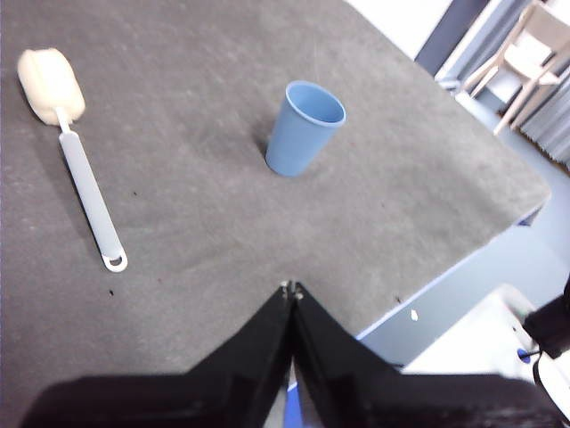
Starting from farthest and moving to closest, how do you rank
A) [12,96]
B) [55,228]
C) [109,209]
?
1. [12,96]
2. [109,209]
3. [55,228]

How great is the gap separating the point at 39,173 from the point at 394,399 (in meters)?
0.45

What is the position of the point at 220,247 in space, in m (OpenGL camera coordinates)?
(-0.078, -0.036, -0.440)

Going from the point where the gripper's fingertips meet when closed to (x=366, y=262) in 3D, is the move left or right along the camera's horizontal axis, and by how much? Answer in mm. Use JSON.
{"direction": "right", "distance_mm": 95}

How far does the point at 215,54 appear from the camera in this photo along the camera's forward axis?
69.3 cm

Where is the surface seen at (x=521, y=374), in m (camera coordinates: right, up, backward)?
(0.280, -0.194, -0.494)

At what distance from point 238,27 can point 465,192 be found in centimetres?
53.2

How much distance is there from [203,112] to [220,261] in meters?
0.25

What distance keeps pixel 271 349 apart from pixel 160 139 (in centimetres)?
46.8

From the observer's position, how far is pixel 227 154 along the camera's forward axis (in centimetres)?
54.1

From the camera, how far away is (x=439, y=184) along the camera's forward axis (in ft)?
2.34

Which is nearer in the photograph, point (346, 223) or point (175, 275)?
point (175, 275)

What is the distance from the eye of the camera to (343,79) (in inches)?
32.66

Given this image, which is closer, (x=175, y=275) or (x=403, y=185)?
(x=175, y=275)

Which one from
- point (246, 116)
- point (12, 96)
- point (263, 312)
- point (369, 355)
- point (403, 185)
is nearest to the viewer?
point (369, 355)

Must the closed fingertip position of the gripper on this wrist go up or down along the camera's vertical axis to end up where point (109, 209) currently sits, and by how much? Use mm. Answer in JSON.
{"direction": "up", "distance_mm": 32}

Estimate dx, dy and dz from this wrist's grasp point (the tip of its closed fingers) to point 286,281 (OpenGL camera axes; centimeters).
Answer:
(-0.6, -4.7, -31.3)

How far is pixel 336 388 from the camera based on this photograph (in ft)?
0.22

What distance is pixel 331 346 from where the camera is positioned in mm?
89

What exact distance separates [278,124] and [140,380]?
471mm

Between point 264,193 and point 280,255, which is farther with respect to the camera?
point 264,193

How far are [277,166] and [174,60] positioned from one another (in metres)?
0.26

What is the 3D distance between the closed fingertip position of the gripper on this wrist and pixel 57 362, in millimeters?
268

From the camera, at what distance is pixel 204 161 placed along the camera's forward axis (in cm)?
51.6

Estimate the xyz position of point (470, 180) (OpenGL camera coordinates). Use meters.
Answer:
(0.336, 0.064, -0.763)

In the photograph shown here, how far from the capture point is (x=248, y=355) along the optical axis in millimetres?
85

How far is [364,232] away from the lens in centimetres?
55.2
